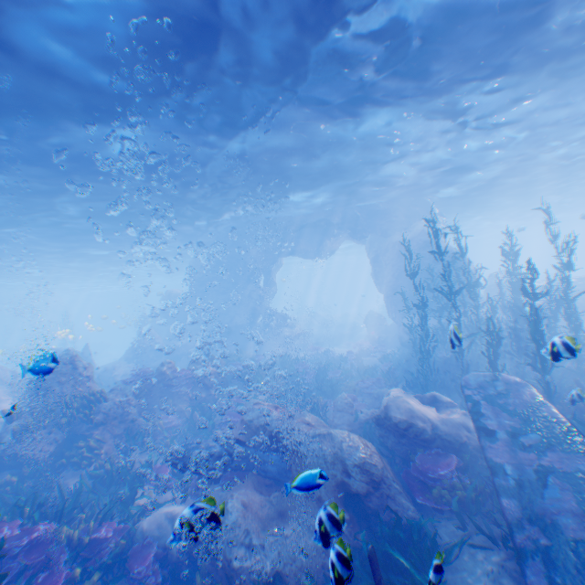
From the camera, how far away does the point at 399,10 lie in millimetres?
7633

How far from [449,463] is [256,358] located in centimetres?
1281

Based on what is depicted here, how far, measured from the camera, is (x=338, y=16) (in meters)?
7.58

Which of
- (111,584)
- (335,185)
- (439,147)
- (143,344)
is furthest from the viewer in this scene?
(143,344)

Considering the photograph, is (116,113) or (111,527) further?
(116,113)

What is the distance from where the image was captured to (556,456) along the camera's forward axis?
252 inches

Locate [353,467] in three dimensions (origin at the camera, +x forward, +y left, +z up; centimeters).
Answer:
(729, -151, -436)

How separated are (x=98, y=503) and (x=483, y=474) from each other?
1103 cm

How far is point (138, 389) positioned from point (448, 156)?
2062 cm

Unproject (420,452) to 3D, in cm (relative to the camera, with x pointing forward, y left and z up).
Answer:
(852, -374, -465)

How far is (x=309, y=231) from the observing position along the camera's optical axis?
27.1m

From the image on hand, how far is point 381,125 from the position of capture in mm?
12961

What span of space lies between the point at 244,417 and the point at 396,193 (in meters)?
20.0

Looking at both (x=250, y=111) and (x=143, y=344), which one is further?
(x=143, y=344)

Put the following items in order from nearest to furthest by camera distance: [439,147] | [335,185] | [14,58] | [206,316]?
1. [14,58]
2. [439,147]
3. [335,185]
4. [206,316]

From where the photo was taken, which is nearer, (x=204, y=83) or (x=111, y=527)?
(x=111, y=527)

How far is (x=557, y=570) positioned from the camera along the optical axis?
487 centimetres

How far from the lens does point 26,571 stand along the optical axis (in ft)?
20.6

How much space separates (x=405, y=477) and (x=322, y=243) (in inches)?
877

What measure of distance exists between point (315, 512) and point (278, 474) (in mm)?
2101

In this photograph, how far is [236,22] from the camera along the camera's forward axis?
735cm

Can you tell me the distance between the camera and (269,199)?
802 inches

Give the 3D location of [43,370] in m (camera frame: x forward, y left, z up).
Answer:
(4.82, 4.11, -1.29)
